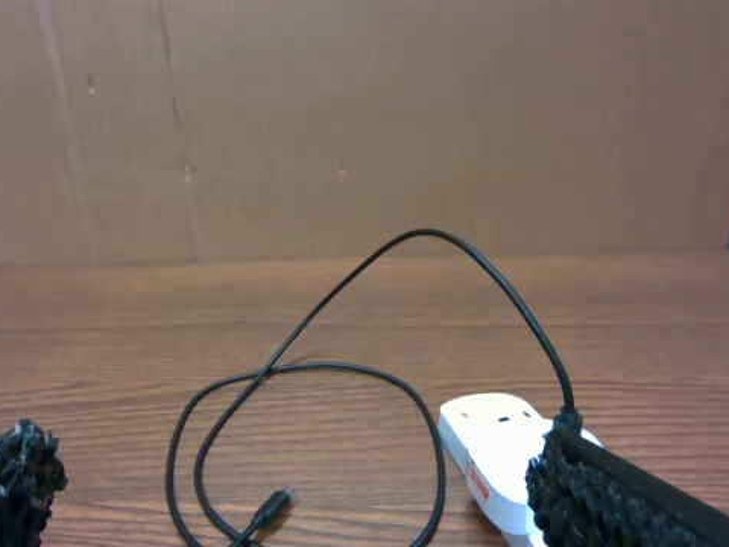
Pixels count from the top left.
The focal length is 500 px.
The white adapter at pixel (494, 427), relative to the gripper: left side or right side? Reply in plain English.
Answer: Easy: right.
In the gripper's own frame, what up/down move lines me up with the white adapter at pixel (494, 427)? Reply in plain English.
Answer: Move the gripper 15.2 centimetres down.
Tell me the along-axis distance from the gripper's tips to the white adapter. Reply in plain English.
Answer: Around 17.6 centimetres forward.
